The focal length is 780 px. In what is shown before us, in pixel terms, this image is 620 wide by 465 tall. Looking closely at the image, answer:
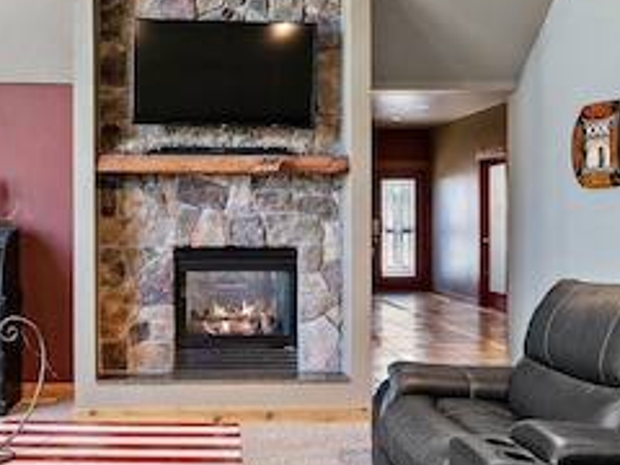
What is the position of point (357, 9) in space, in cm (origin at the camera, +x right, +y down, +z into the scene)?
(26, -135, 478)

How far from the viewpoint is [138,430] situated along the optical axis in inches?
107

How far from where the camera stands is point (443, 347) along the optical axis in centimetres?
742

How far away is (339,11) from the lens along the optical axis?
5001 mm

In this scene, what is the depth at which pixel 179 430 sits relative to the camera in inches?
108

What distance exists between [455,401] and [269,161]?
1947 millimetres

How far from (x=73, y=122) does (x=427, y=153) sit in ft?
28.1

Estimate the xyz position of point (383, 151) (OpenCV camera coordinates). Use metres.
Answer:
(1.08, -1.30, 12.71)

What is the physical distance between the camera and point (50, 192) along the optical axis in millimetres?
5125

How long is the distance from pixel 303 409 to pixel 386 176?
827 centimetres

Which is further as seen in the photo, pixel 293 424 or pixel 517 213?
pixel 517 213

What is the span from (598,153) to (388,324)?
484 cm

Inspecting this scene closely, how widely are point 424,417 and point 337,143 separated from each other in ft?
7.70

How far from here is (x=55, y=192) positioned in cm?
513

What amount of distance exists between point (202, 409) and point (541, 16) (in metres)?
3.25

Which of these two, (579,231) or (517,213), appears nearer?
(579,231)

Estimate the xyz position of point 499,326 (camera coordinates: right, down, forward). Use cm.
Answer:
(197, 101, 884)

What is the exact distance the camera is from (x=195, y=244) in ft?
16.3

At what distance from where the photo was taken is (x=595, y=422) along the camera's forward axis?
9.22ft

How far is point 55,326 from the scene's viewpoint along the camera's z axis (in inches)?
204
